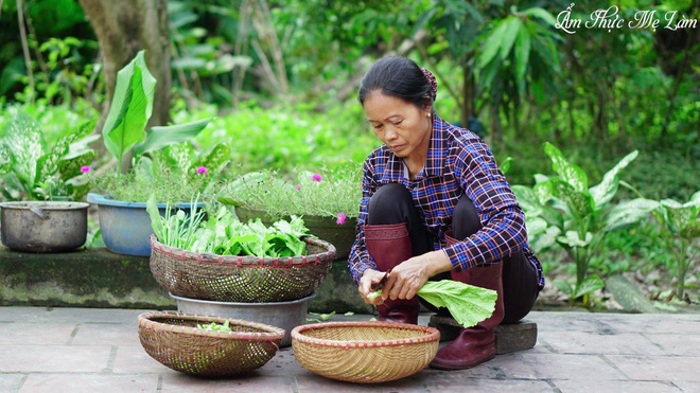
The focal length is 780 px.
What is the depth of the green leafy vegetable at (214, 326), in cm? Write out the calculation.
Edges: (196, 326), (231, 326)
Real span ≈ 10.8 cm
Span in the image = 231 - 196 = 35 px
Depth = focal length * real span / span in the image = 780 * 10.8 / 35 = 240.7 cm
